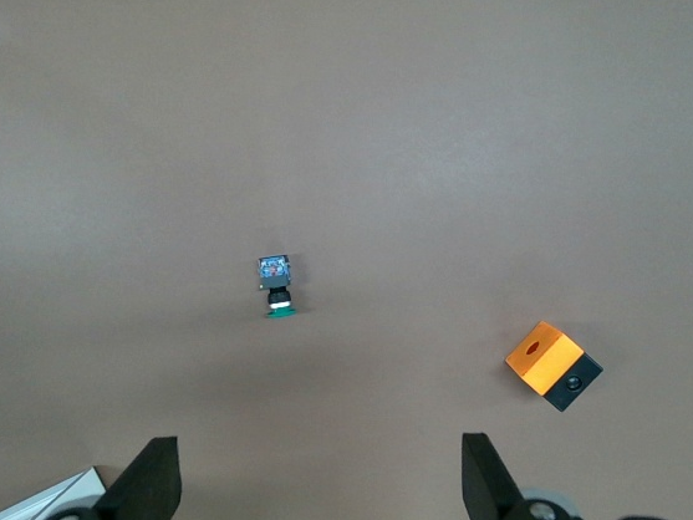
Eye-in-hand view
(1) Estimate how far from the lens the spot at <163, 5> is. Report lengths in millimetres. Answer in JSON.
Solution: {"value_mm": 613}
(2) What depth does the camera see the spot at <556, 346> at in millimetres? Answer in JSON.
Solution: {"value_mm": 556}
(3) Please compute the straight-line distance between the spot at <198, 441> and the spot at <618, 5>. Report lengths in millimetres. Answer in JSON.
Solution: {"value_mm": 784}
(4) In this picture, how far from the camera is the spot at <558, 260> in millimetres? Answer in JSON.
Solution: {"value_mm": 616}
